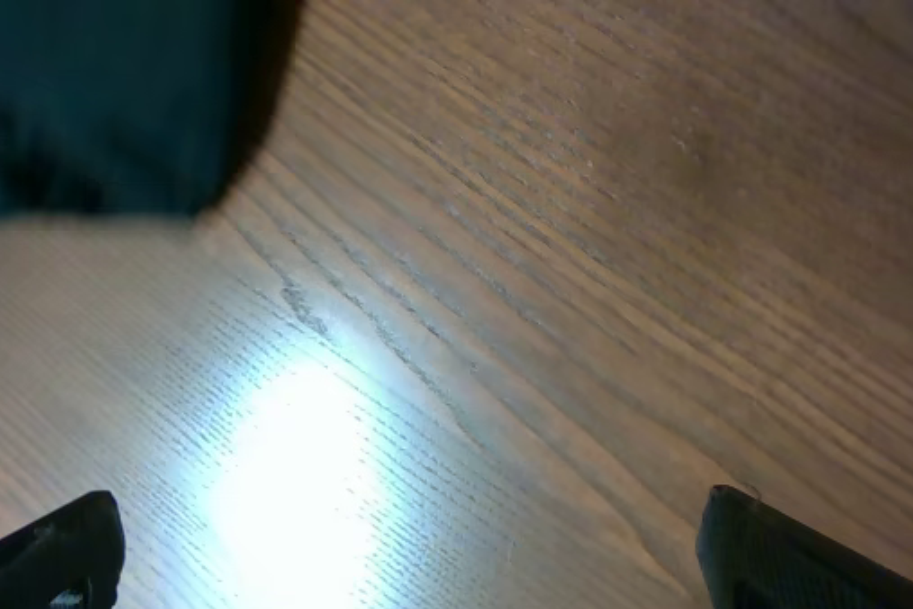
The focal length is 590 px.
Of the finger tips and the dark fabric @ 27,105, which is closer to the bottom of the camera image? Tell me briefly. The finger tips are closer to the bottom edge than the dark fabric @ 27,105.
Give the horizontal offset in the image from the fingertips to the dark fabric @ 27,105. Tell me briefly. Just about 180 mm to the left.
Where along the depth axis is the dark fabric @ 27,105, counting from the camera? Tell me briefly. Depth: 273 mm.
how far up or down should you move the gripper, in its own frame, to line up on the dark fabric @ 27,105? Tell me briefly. 51 mm up.
